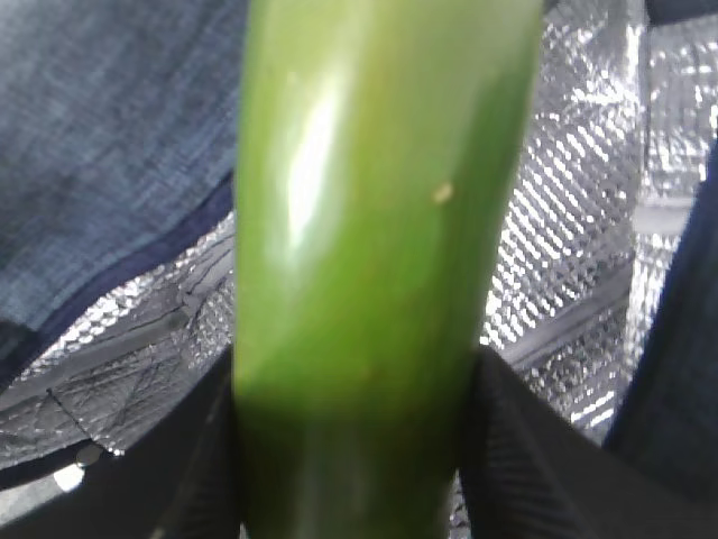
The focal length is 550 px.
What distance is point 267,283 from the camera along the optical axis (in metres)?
0.080

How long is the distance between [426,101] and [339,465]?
2.19 inches

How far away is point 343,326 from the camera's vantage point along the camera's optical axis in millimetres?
77

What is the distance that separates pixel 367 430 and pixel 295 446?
0.012 m

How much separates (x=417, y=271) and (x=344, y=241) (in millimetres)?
11

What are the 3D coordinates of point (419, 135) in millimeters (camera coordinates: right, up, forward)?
(7, 15, 71)

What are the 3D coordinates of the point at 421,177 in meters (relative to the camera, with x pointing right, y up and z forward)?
(0.008, 0.009, 0.073)

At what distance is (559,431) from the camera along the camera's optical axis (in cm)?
8.1

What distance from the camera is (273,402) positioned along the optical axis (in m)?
0.085

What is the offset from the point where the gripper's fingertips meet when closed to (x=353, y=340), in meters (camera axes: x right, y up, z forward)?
(0.000, 0.012, -0.043)

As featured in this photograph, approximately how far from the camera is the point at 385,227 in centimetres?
7.4

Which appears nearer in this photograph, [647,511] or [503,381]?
[647,511]

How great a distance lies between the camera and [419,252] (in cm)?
7.6

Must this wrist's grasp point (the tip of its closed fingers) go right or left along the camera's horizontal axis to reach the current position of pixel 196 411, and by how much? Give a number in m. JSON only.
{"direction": "left", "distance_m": 0.025}

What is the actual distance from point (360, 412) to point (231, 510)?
28mm

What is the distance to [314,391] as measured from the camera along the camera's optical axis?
0.267 feet

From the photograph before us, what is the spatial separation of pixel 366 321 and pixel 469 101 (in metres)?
0.033

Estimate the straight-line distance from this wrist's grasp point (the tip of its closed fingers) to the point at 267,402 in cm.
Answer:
3.8

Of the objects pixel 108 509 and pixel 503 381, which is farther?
pixel 503 381

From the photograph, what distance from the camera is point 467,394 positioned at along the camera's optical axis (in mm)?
97

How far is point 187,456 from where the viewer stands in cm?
7.4

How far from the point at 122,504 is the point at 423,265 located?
0.047m

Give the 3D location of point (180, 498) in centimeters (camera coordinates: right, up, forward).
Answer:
(-2.1, -2.9, 6.4)
